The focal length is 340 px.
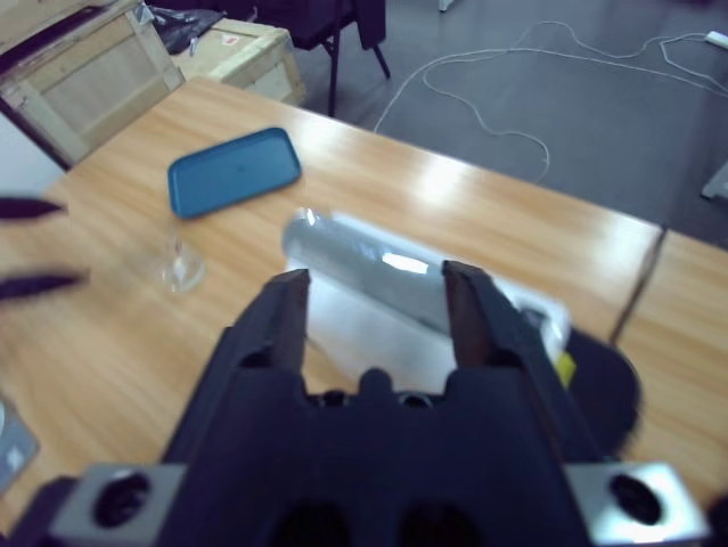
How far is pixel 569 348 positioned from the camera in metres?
0.24

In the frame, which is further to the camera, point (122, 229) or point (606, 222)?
point (122, 229)

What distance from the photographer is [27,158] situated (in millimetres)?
691

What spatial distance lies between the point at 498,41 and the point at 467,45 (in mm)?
200

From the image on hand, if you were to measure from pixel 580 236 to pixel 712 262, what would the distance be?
0.17 m

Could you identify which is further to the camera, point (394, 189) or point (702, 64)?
point (702, 64)

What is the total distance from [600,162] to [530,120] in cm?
42.5

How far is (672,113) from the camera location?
1.71 m

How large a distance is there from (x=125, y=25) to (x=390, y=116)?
131.7cm

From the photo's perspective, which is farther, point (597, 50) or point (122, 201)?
point (597, 50)

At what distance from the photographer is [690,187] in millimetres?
1446

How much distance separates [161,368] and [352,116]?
1830 mm

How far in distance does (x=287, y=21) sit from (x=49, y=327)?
164.5 cm

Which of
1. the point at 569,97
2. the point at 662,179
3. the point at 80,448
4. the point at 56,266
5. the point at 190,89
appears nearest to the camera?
the point at 80,448

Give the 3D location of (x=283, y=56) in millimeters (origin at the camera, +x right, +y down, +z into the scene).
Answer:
(-306, -824, 1329)

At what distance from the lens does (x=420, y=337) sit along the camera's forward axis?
0.694 ft

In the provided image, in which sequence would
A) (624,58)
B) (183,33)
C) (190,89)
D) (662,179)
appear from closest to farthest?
(190,89)
(183,33)
(662,179)
(624,58)

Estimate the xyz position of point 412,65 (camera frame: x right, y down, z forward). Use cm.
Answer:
(30.8, -130.3, 217.2)

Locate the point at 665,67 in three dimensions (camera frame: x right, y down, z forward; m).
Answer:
(1.766, -1.208, 1.916)

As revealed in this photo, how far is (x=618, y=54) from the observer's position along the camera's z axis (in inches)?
79.97

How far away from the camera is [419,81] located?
207.7 cm

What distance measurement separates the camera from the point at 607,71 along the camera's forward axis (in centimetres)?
194.9

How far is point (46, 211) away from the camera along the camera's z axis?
323 mm
